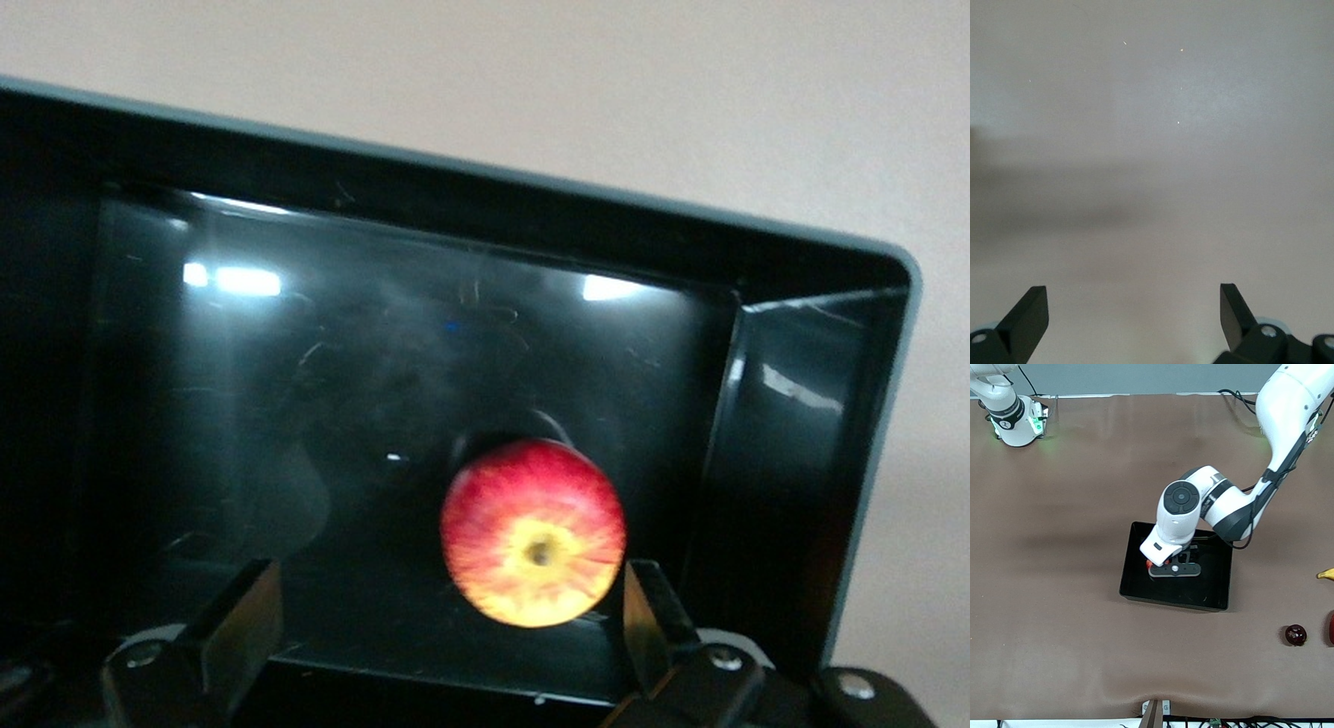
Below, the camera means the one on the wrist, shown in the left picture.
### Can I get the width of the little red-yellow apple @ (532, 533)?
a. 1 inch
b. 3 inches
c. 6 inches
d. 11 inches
b

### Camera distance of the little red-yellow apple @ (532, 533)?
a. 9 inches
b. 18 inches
a

